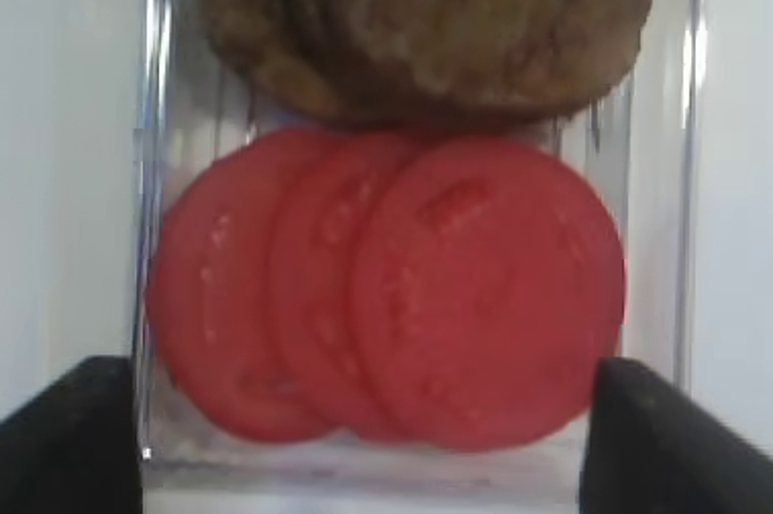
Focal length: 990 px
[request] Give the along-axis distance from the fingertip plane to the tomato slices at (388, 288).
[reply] 12.4 centimeters
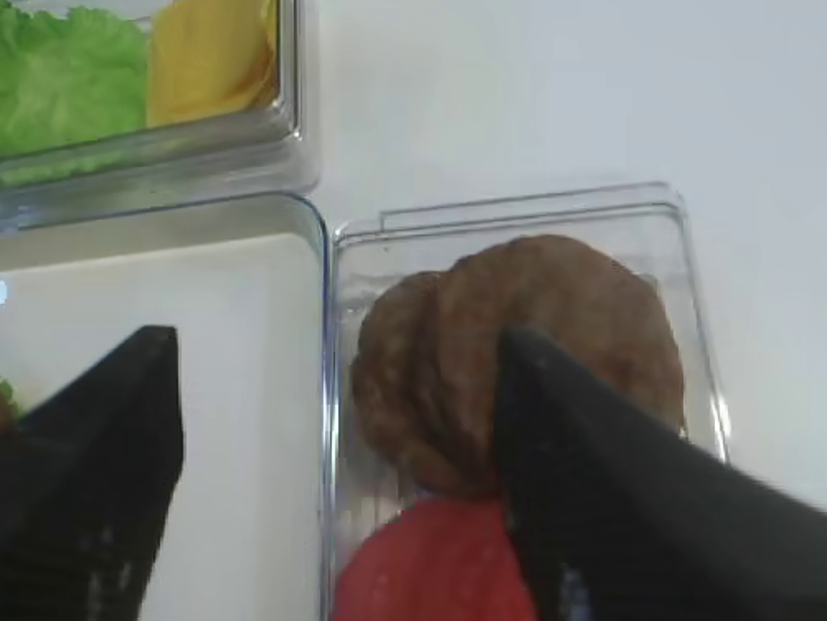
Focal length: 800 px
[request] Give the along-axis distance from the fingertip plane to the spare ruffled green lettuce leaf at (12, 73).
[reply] 32.7 centimeters
